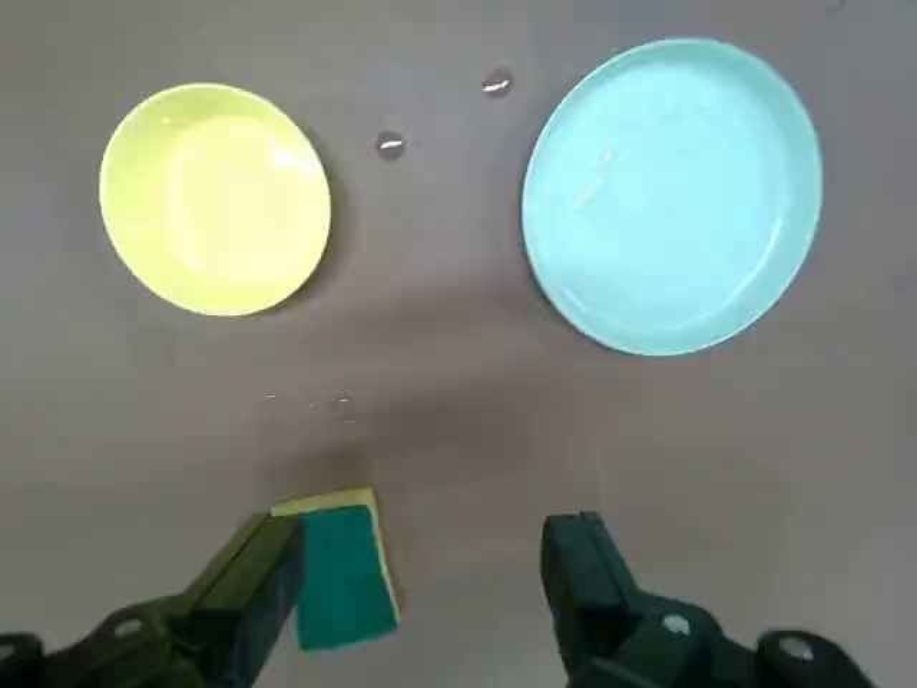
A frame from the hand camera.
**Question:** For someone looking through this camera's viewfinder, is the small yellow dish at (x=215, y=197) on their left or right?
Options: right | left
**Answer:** left

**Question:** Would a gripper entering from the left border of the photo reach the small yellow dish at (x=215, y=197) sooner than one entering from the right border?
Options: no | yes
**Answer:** yes

